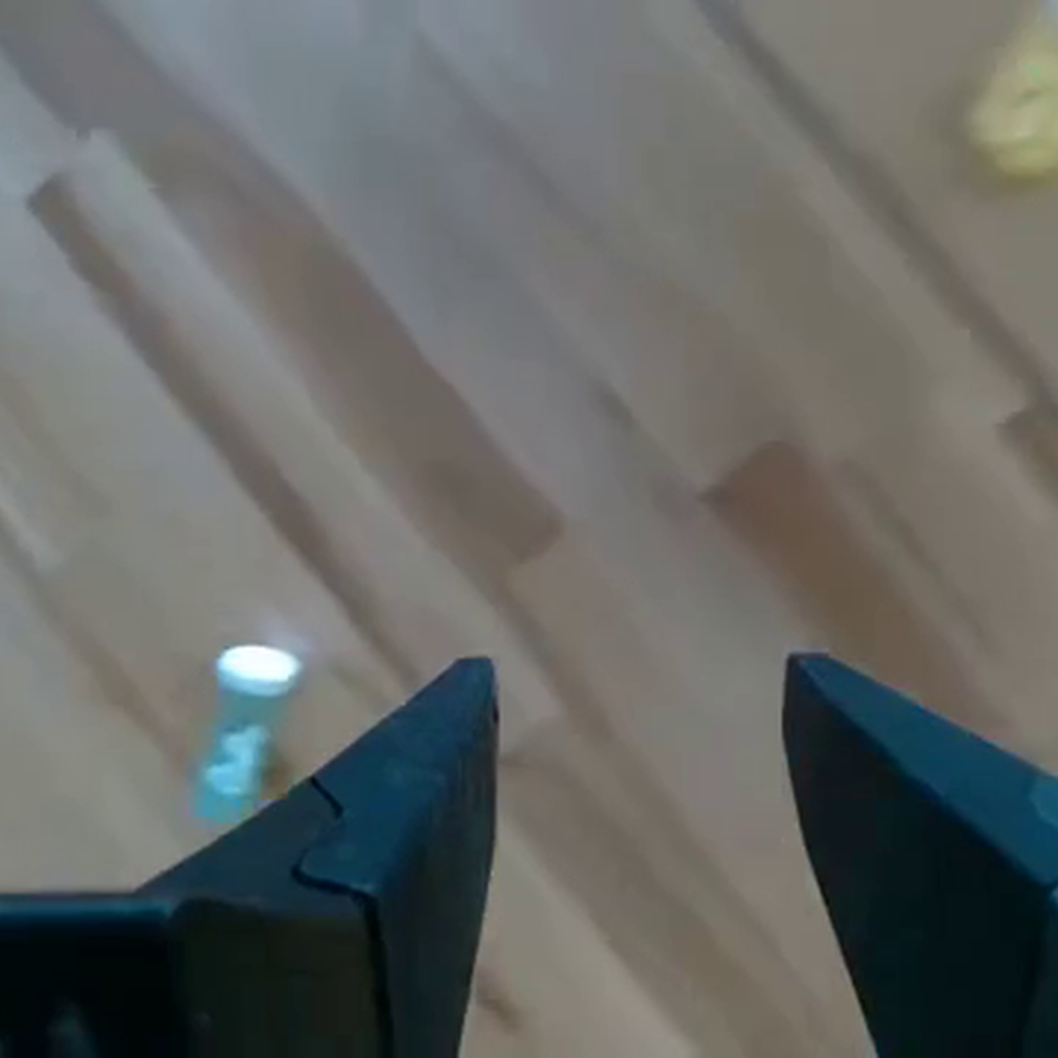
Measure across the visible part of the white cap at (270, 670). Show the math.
True size ≈ 3.2 cm
Opposite edges: (216, 670), (301, 670)
Size in pixels = 301 - 216 = 85 px
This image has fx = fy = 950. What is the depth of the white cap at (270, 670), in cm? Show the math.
Depth = focal length · true size / size in pixels = 950 · 3.2 / 85 = 35.8 cm
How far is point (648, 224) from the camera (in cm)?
32.7
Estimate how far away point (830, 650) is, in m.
0.34
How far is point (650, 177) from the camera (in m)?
0.33
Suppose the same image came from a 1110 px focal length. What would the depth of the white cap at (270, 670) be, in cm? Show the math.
Depth = focal length · true size / size in pixels = 1110 · 3.2 / 85 = 41.8 cm
